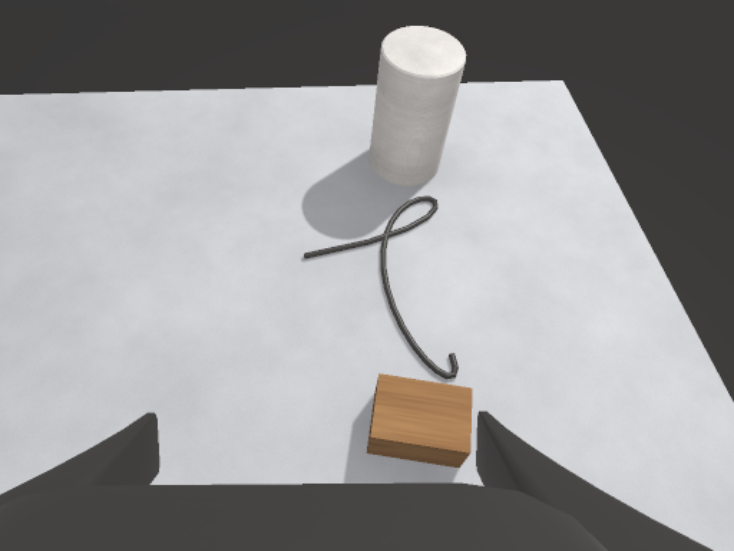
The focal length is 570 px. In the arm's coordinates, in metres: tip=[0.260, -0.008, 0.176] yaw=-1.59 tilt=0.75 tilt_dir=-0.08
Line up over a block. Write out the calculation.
Block: at (420, 421)
Where the gripper would land if it went straight down: (316, 537)
Error right in the image: about 0.048 m
Error up in the image: about 0.047 m
Image right, in the arm's axes = (cos(yaw), sin(yaw)) = (cos(-1.59), sin(-1.59)) = (-0.019, -1.000)
Image up, in the arm's axes = (-sin(yaw), cos(yaw)) = (1.000, -0.019)
Move = error right * image right + error up * image up = 0.048 * (-0.019, -1.000) + 0.047 * (1.000, -0.019) = (0.046, -0.049) m
Goal = tip + move = (0.260, -0.008) + (0.046, -0.049) = (0.306, -0.057) m
Distance to move = sqrt(0.046^2 + (-0.049)^2) = 0.067 m
Lined up before the move (within 0.02 m)? 0.067 >= 0.02, so no
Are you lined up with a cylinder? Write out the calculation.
Cylinder: at (415, 104)
Where the gripper would land if it went straight down: (316, 537)
Error right in the image: about 0.048 m
Error up in the image: about 0.223 m
Image right, in the arm's axes = (cos(yaw), sin(yaw)) = (cos(-1.59), sin(-1.59)) = (-0.019, -1.000)
Image up, in the arm's axes = (-sin(yaw), cos(yaw)) = (1.000, -0.019)
Move = error right * image right + error up * image up = 0.048 * (-0.019, -1.000) + 0.223 * (1.000, -0.019) = (0.222, -0.052) m
Goal = tip + move = (0.260, -0.008) + (0.222, -0.052) = (0.482, -0.060) m
Distance to move = sqrt(0.222^2 + (-0.052)^2) = 0.228 m
Lined up (within 0.02 m)? 0.228 >= 0.02, so no
